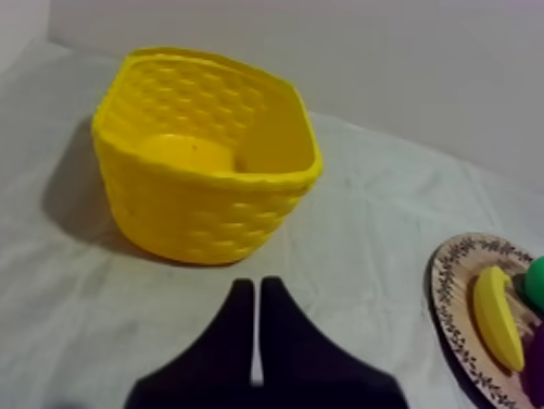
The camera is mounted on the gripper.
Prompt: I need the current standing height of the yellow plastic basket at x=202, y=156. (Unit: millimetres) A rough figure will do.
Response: 112 mm

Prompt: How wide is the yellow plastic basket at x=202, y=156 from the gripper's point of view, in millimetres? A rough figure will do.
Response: 175 mm

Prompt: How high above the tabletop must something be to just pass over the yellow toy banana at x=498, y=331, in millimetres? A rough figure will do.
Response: 37 mm

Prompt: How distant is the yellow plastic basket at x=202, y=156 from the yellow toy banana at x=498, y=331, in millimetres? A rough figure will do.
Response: 394 mm

